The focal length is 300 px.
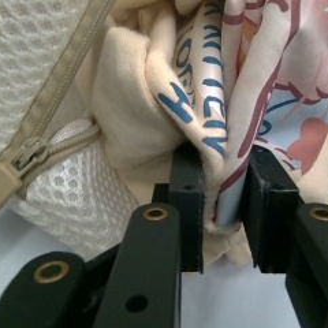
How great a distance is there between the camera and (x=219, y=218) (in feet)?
0.298

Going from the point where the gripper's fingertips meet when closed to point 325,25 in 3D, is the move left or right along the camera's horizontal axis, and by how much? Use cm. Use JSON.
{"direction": "right", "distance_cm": 2.9}

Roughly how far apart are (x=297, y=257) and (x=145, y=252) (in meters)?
0.037

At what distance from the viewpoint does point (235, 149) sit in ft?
0.276

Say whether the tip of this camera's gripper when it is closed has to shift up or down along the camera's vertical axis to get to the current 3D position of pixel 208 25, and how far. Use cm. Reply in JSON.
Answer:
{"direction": "up", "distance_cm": 5.0}

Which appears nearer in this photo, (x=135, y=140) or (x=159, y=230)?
(x=159, y=230)

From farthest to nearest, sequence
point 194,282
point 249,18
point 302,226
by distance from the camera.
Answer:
point 194,282 > point 249,18 > point 302,226

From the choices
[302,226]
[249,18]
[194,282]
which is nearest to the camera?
[302,226]

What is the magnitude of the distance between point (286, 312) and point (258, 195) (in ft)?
0.304

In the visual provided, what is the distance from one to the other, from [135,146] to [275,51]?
5.0 cm

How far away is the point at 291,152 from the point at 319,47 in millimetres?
36

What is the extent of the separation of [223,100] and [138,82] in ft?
0.083

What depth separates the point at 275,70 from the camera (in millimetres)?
80

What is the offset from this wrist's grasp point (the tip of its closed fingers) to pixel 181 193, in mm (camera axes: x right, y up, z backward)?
(-16, -1, 38)

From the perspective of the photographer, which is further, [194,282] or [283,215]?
[194,282]

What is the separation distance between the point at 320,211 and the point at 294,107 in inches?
1.64

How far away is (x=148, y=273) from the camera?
53 millimetres

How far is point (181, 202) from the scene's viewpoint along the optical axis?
2.92 inches

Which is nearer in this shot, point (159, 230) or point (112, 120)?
point (159, 230)

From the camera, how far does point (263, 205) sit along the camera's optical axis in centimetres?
7.4

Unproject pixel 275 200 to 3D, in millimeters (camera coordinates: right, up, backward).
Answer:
(28, -9, -73)

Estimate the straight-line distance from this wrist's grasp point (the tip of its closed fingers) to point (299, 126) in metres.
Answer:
0.036

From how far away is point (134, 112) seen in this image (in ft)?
0.296

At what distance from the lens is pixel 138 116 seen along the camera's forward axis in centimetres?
9.0

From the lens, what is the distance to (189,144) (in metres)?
0.096

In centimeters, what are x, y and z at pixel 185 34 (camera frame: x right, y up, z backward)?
(0.7, 4.3, -9.7)

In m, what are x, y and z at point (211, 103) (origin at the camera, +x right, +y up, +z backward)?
(0.014, 0.017, -0.084)
